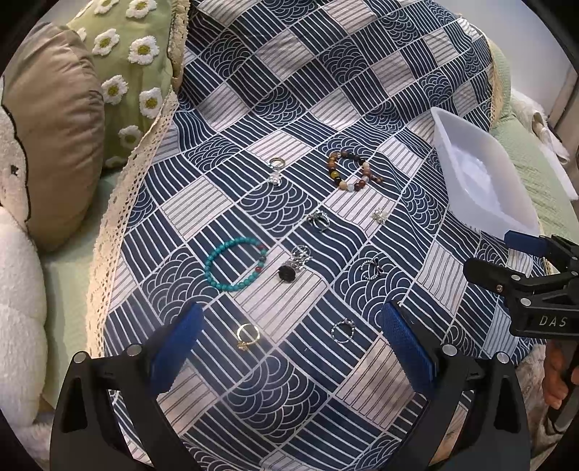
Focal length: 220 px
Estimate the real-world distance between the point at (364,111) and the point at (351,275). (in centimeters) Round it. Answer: 32
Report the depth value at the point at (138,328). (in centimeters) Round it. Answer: 18
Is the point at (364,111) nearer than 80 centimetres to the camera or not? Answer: yes
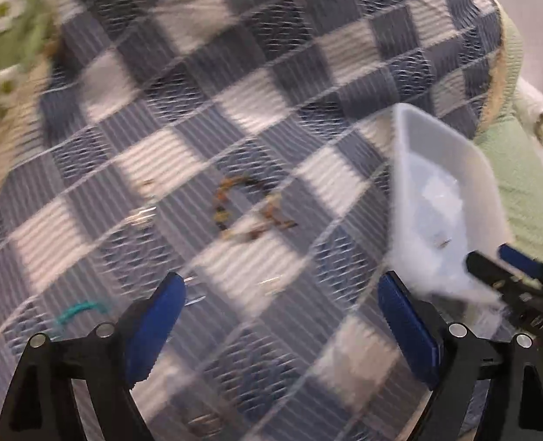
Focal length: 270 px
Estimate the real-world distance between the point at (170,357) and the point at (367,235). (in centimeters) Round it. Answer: 24
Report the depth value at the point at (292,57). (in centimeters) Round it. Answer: 29
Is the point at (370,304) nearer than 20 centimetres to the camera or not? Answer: no
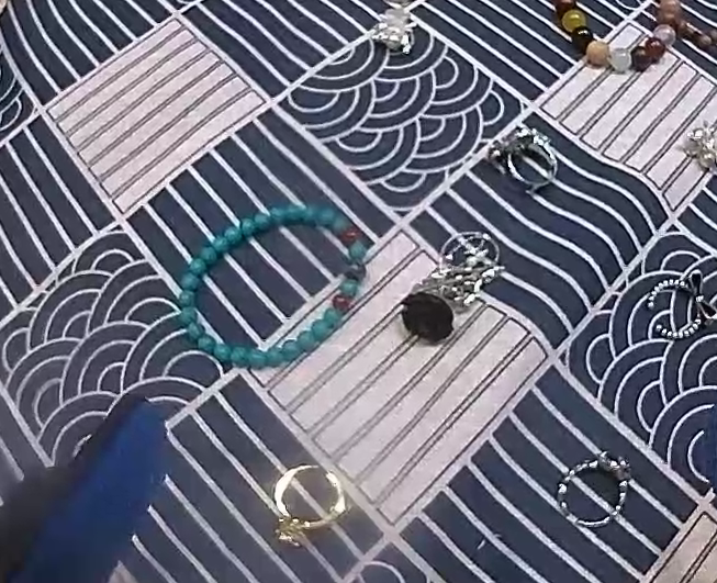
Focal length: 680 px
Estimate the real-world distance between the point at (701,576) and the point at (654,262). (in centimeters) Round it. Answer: 11
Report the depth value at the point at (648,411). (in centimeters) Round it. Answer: 21
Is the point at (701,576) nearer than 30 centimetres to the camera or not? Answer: yes
